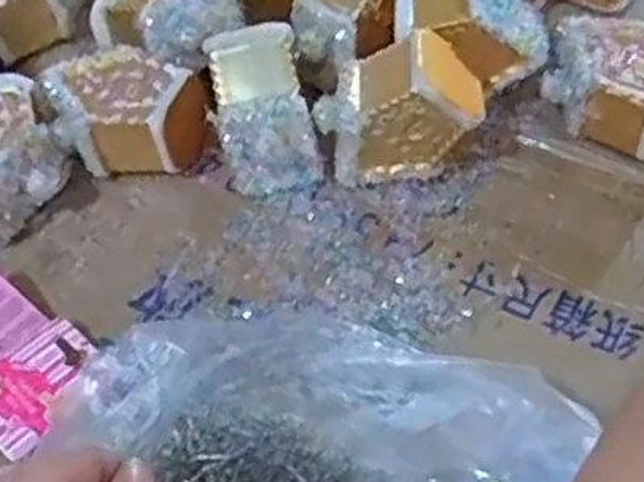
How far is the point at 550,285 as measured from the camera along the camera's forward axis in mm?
458

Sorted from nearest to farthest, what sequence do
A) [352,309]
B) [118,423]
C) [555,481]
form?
1. [555,481]
2. [118,423]
3. [352,309]

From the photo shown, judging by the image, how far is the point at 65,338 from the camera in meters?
0.465

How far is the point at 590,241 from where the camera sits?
0.470 m

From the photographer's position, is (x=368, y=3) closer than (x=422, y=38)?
No

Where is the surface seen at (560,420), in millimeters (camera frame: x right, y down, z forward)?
(99, 74, 375)

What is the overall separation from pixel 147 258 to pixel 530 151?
0.217 meters

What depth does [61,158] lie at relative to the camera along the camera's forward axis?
0.513 metres

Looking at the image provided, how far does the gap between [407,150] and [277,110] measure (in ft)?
0.233

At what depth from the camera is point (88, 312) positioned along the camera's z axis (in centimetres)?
48.4

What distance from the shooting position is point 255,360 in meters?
0.442

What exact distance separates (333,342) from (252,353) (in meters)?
0.039

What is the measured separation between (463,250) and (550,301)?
0.175 ft

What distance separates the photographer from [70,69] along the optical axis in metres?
0.532

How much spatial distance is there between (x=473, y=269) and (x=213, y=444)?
15.6cm

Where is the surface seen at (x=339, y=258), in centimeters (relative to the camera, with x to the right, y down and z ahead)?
(1.0, 0.9, 48.3)

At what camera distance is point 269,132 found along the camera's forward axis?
480mm

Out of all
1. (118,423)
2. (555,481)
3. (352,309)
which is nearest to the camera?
(555,481)

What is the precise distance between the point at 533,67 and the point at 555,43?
0.071ft

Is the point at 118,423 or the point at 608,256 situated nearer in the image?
the point at 118,423

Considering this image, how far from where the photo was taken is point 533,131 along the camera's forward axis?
1.715 ft

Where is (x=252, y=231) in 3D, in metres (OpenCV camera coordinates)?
(-0.037, -0.005, 0.501)
